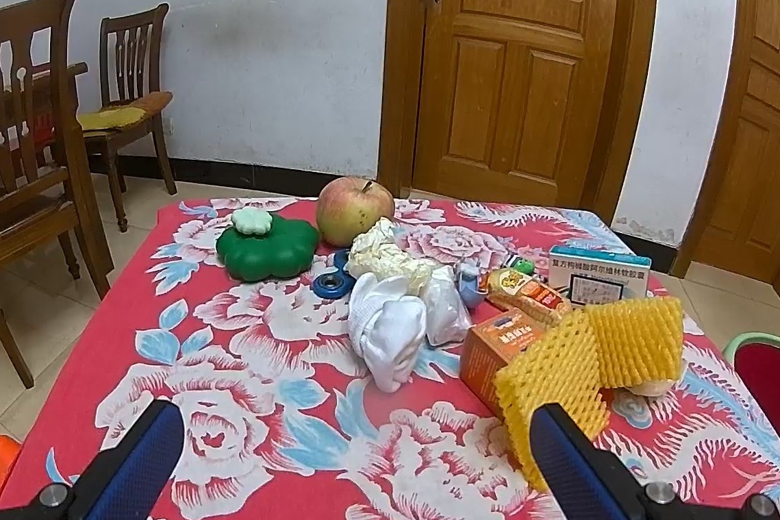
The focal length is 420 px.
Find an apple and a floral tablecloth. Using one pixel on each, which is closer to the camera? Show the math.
Apple: at (354, 207), depth ≈ 37.1 cm
Floral tablecloth: at (295, 516), depth ≈ 19.2 cm
Compare the depths: 19.2 < 37.1
Answer: floral tablecloth
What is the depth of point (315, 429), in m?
0.239
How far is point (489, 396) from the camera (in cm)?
25.0
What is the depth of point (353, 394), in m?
0.263
